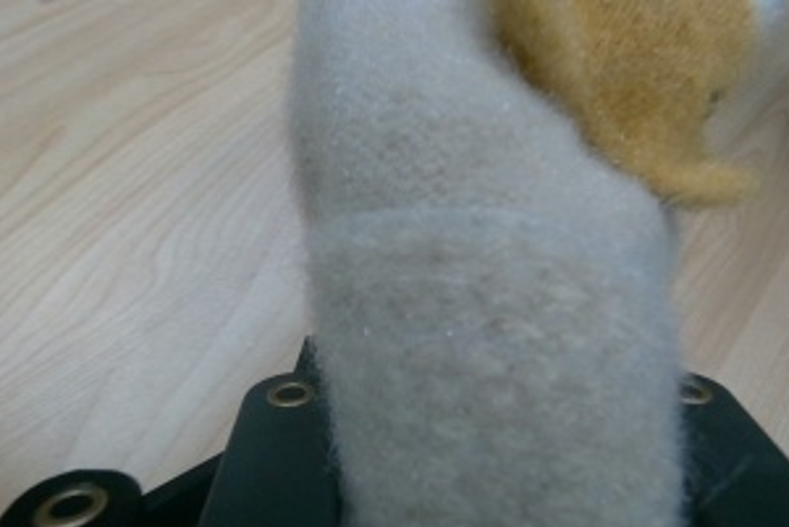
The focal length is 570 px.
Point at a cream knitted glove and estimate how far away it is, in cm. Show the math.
Pixel: (491, 245)
Opposite edges: (319, 320), (667, 306)
Apparent size = sqrt((667 - 319)^2 + (320 - 306)^2) = 348 px
Actual size ≈ 4.1 cm
Depth = focal length * actual size / apparent size = 570 * 4.1 / 348 = 6.7 cm
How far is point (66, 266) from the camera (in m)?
0.211
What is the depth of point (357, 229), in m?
0.067
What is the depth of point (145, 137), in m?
0.238
